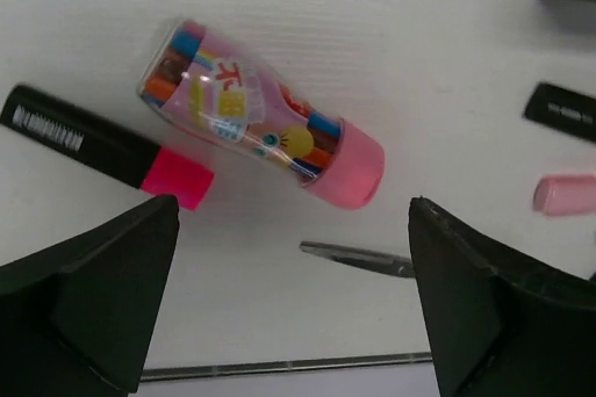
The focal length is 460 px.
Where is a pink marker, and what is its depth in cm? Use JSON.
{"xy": [562, 196], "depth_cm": 29.9}
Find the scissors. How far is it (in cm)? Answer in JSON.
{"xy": [394, 266], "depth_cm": 30.9}
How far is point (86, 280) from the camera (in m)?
0.09
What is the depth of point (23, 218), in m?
0.25
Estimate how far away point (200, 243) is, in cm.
27.7
